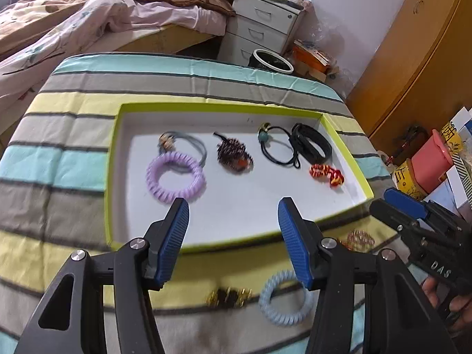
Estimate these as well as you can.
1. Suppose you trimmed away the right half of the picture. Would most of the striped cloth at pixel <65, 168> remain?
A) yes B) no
A) yes
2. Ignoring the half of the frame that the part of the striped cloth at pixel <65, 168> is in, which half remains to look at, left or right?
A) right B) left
A) right
